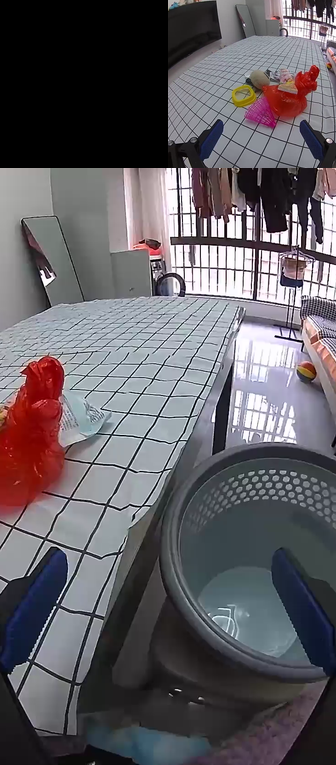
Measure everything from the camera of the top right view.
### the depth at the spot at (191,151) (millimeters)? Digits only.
46

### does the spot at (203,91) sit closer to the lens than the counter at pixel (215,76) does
yes

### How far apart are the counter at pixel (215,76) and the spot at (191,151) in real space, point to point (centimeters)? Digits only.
40

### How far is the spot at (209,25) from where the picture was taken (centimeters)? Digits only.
128

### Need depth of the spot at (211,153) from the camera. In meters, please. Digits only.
0.16

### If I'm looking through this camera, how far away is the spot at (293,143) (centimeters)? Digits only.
16

